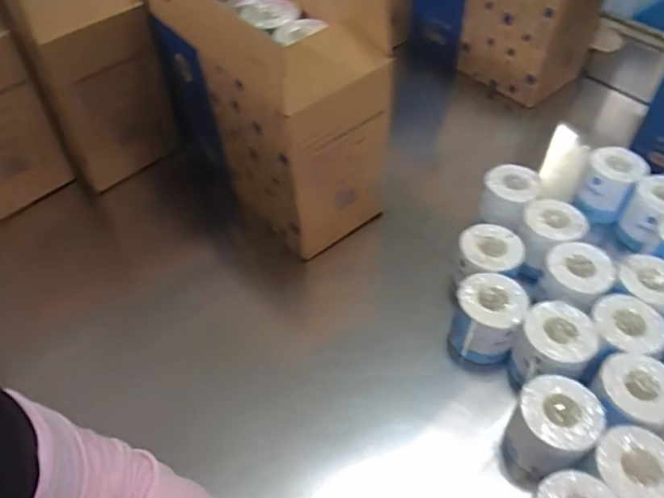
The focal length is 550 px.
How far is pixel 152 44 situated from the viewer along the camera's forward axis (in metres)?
0.96

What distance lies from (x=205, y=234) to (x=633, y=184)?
34.13 inches

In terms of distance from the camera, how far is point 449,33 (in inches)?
53.54

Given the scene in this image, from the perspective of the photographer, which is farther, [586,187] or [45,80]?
[586,187]

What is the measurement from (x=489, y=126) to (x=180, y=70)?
2.462 ft

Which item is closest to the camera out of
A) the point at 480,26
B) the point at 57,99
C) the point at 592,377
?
the point at 592,377

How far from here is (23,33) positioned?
2.812ft

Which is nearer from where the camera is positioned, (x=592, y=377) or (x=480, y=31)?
(x=592, y=377)

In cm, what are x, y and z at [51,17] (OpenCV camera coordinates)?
(-44.4, -36.6, 86.2)

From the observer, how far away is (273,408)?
2.978ft

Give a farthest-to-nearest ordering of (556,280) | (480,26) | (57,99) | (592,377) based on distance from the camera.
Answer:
(480,26), (57,99), (556,280), (592,377)

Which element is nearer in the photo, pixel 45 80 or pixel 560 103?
pixel 45 80

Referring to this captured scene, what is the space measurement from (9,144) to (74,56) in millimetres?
199

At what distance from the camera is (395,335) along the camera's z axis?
0.94 metres

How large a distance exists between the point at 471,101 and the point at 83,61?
0.90m

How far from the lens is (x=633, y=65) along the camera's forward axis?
1522 mm

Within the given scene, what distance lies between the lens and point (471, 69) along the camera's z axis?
4.576 ft

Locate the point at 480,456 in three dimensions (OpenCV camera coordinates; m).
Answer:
(0.210, 0.294, 0.774)

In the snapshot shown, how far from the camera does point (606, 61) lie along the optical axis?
60.75 inches

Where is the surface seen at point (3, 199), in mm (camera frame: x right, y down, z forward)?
(-609, -92, 1012)

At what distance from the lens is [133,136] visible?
1.11 metres

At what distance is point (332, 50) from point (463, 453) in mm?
622

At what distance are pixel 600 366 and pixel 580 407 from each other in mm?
87
